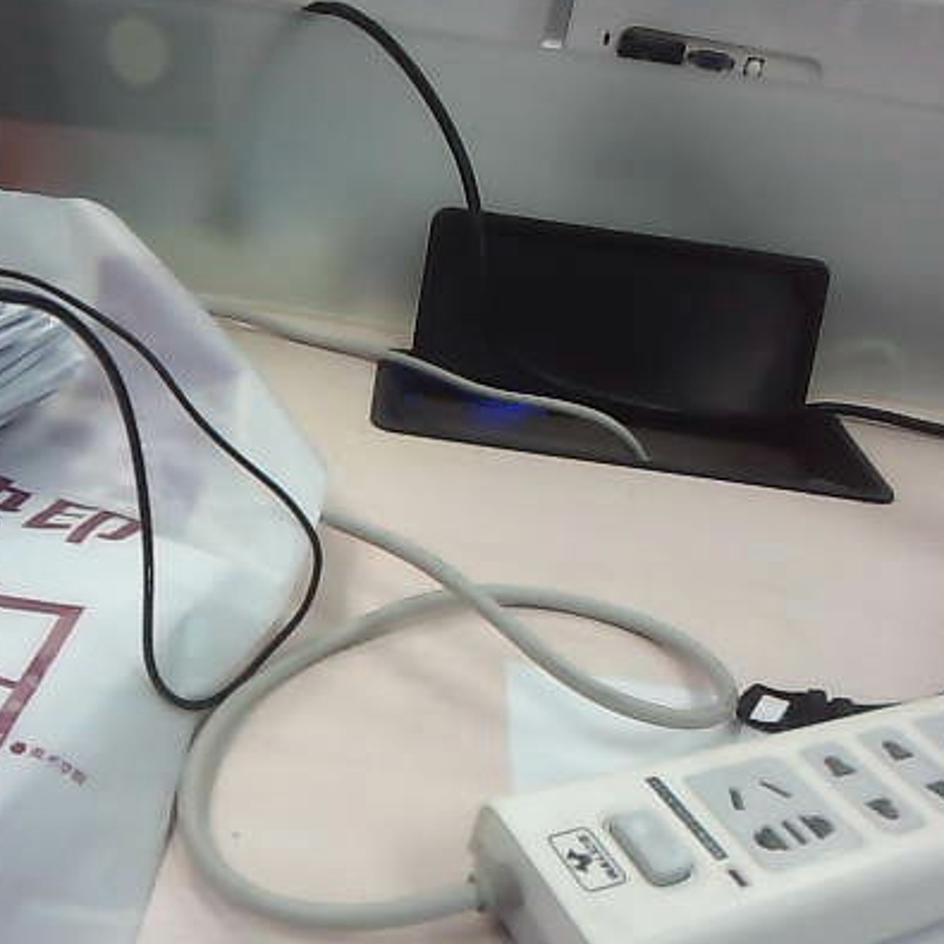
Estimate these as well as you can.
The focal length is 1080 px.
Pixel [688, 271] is 6.7 cm above the table.
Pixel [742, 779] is 3.6 cm above the table.
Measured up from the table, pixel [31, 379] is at 5.7 cm.
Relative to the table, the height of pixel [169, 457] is 3.7 cm.
